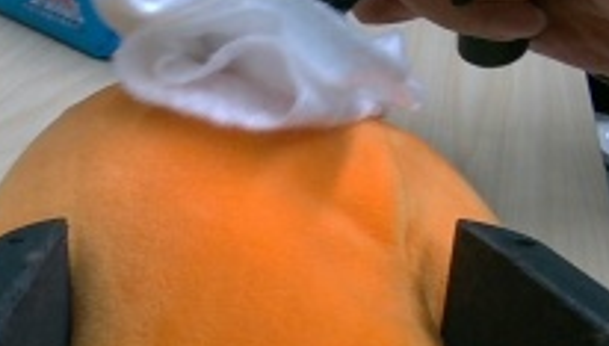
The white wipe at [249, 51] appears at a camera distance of 108 mm.
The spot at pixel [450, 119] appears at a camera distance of 334 mm.
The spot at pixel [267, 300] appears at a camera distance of 86 mm.
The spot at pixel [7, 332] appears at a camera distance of 63 mm.
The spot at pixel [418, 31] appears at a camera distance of 406 mm.
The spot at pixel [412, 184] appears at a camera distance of 109 mm.
